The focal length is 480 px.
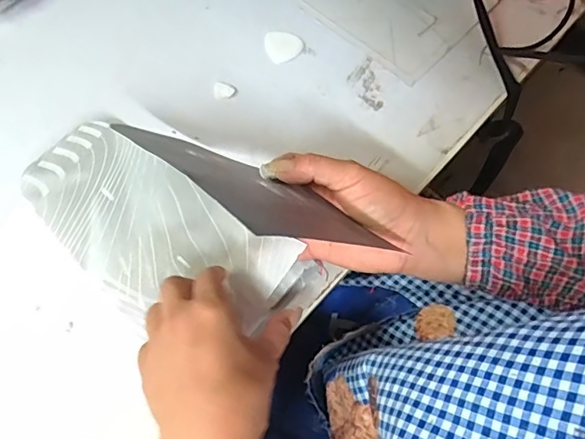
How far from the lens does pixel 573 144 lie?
1.10 metres

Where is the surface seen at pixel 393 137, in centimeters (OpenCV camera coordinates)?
(10.2, -8.2, 48.3)

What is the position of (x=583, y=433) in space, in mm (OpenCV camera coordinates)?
(129, 95, 213)

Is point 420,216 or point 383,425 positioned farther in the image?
point 420,216

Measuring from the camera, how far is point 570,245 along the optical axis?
13.22 inches

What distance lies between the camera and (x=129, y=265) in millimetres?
398

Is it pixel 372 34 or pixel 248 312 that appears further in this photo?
pixel 372 34

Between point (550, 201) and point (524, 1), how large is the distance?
1.090 ft

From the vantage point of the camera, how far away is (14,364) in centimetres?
39.0

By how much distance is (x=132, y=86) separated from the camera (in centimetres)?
49.0

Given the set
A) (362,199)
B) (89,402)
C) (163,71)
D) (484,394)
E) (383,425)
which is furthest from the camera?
(163,71)

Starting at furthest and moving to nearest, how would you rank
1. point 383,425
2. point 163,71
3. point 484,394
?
point 163,71, point 383,425, point 484,394

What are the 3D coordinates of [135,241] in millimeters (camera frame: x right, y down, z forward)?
(-133, 18, 406)

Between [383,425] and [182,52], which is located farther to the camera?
[182,52]

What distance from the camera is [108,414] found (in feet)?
1.21

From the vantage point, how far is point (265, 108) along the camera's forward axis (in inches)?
19.39

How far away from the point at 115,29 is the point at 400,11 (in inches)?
12.46

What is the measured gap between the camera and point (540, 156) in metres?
1.09

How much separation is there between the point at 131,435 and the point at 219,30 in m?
0.41

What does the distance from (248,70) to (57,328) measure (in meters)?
0.31

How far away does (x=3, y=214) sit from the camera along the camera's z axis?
43.3cm

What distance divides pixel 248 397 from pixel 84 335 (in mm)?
182

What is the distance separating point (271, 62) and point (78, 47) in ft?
0.67
